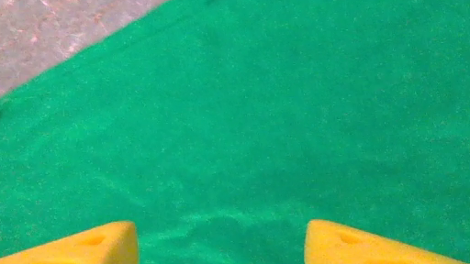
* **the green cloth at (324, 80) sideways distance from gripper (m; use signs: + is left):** -0.049
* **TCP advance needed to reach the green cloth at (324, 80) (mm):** 86
